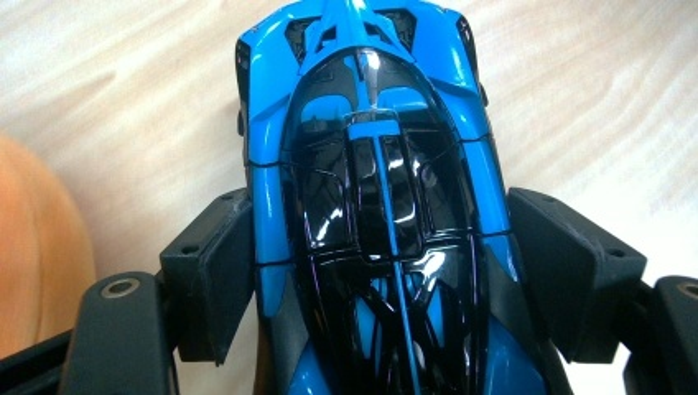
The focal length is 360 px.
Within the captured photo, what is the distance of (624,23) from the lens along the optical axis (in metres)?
0.17

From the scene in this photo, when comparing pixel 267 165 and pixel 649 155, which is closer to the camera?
pixel 267 165

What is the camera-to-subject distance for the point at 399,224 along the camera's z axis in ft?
0.23

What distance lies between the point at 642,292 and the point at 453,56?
6.3cm

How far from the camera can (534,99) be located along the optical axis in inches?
6.33

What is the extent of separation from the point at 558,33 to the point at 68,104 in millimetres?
239

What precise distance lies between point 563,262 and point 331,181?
49 millimetres

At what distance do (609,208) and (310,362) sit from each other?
140 millimetres

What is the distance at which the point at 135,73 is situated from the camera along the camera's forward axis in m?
0.17

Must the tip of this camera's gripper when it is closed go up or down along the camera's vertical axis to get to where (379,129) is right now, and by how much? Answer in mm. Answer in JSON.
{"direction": "up", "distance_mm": 22}

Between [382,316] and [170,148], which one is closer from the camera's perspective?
[382,316]

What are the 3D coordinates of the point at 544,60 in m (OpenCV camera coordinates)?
(0.091, -0.065, 0.166)

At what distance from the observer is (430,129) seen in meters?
0.08

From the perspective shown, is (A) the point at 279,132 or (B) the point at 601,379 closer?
(A) the point at 279,132

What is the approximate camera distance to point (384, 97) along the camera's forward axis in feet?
0.27

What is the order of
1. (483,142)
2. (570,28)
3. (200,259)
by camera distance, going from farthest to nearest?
1. (570,28)
2. (483,142)
3. (200,259)

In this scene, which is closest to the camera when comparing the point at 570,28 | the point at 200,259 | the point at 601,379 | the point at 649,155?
the point at 200,259

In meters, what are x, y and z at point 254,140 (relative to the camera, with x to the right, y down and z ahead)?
(-0.022, -0.013, 0.083)

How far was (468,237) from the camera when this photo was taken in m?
0.07

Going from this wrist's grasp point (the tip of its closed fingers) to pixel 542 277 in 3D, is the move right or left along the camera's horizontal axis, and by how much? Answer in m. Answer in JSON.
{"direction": "right", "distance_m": 0.031}

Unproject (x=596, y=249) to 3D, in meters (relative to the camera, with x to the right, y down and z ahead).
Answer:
(0.044, 0.009, 0.063)

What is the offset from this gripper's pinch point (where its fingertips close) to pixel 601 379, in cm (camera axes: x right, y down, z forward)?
(7.6, 5.4, 0.6)

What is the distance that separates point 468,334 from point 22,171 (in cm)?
12.5

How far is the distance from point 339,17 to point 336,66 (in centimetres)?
1.6

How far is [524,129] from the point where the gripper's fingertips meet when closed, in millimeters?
89

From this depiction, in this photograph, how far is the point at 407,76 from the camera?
8.5 cm

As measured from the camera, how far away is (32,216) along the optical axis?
98 mm
